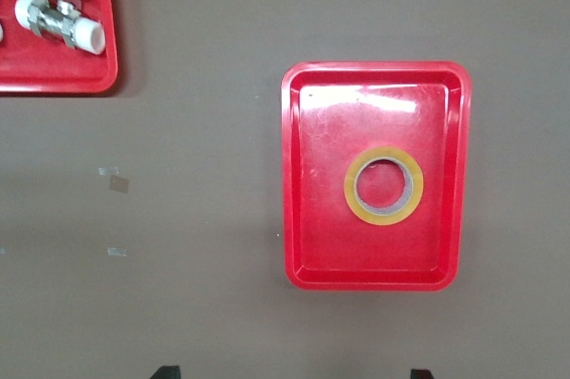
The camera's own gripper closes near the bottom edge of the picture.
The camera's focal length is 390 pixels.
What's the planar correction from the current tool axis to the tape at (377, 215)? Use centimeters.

9.1 cm to the right, 4.3 cm up

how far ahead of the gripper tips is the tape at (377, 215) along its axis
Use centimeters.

41.2 cm

